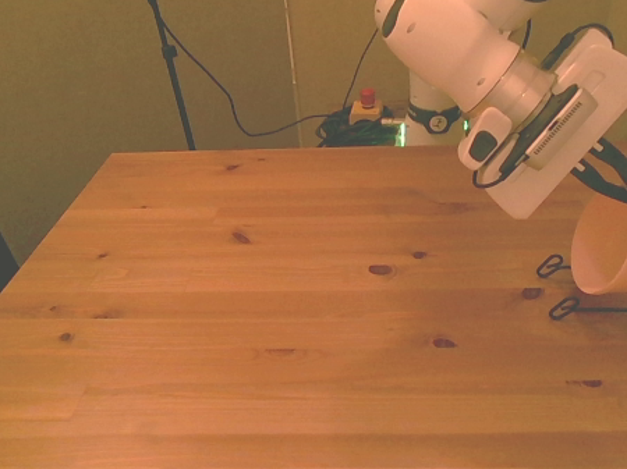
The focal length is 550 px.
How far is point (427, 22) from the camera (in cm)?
53.7
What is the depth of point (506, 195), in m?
0.592
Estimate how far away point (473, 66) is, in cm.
54.3
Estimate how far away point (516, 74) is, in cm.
54.1
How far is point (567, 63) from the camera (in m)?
0.563
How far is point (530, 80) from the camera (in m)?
0.543
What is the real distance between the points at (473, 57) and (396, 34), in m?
0.080
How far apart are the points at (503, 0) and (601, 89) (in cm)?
13.3
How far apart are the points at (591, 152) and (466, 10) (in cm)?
19.8
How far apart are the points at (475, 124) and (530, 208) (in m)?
0.108
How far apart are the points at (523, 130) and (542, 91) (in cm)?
4.7
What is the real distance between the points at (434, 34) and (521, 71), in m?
0.094
